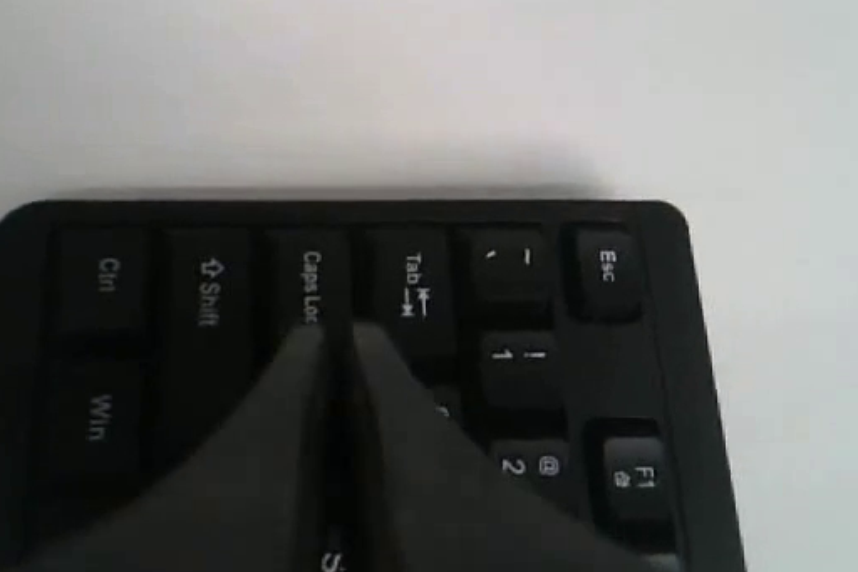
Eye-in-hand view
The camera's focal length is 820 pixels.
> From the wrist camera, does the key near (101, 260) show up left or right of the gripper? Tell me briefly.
Going by the photo, left.
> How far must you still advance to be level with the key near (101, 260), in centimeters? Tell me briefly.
Approximately 3.8 centimeters.
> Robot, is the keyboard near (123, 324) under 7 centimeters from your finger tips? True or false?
True.
